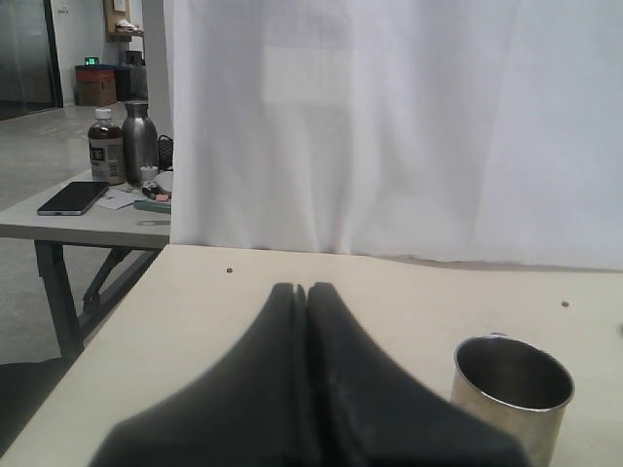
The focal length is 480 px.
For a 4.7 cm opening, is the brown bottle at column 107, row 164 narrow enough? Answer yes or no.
No
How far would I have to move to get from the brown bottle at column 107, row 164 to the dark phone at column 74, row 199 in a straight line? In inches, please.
Approx. 5.4 in
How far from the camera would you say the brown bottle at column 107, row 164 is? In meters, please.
Approx. 1.032 m
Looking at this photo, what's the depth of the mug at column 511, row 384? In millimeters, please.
Approx. 396 mm
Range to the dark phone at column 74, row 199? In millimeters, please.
Approx. 920 mm
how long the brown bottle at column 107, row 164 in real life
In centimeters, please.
Approx. 16.3 cm
